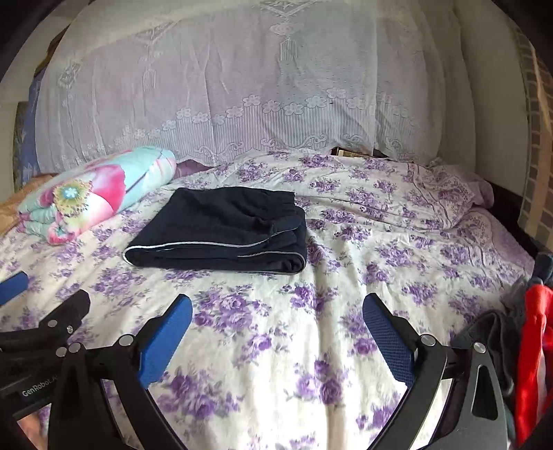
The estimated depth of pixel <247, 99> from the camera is 494 mm.
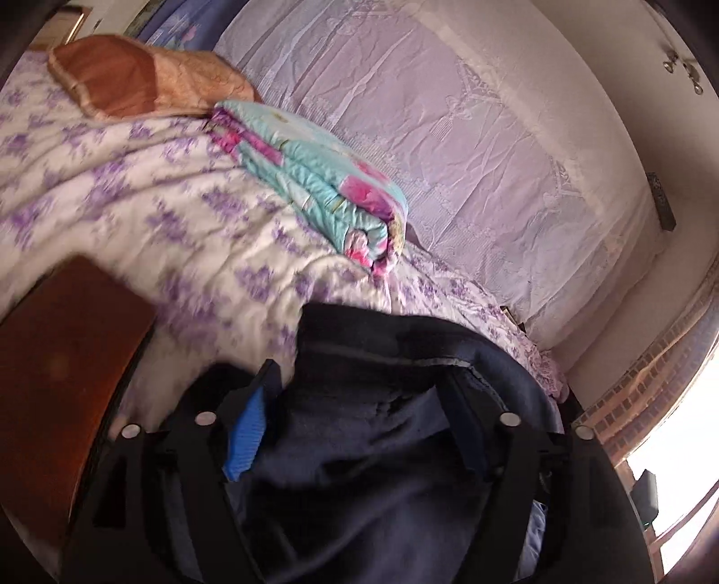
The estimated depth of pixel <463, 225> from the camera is 814 mm.
